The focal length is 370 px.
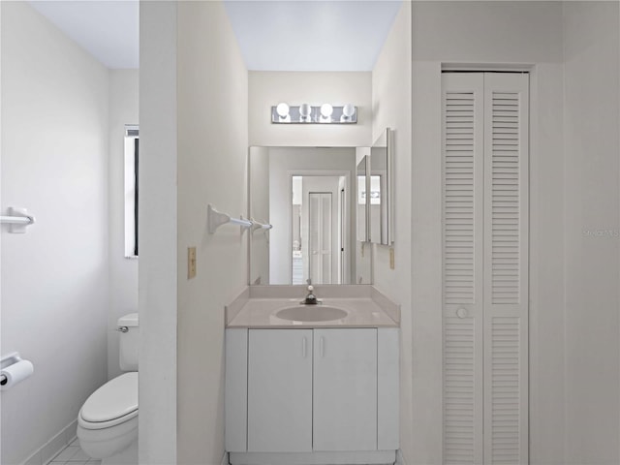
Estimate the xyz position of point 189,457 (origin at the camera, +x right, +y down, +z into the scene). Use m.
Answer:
(-0.44, 0.83, 1.35)

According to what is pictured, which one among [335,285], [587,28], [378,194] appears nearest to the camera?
[587,28]

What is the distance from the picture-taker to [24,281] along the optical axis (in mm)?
1904

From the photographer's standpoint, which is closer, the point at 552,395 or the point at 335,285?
the point at 552,395

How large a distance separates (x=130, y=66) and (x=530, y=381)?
10.1ft

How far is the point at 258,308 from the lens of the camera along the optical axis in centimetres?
237

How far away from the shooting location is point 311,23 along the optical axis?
211 centimetres

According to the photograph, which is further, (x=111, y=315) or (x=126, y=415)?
(x=111, y=315)

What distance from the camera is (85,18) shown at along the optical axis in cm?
204

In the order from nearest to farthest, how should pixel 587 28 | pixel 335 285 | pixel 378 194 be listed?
pixel 587 28
pixel 378 194
pixel 335 285

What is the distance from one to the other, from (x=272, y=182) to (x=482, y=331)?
166cm

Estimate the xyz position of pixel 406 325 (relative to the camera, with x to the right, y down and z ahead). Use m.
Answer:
(0.48, 0.46, 1.82)

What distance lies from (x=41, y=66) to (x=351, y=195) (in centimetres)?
200

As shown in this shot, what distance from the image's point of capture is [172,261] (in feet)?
4.00

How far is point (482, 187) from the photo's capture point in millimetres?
1767

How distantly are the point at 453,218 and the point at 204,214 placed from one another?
1.16 m

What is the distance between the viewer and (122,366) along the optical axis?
2.38 m

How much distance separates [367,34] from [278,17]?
21.5 inches

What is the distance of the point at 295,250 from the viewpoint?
2689 mm

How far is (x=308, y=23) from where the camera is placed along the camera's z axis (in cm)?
211

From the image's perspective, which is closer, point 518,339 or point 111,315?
point 518,339

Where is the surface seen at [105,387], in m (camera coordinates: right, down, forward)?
(-1.14, 0.86, 2.04)

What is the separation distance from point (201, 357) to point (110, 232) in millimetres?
1552
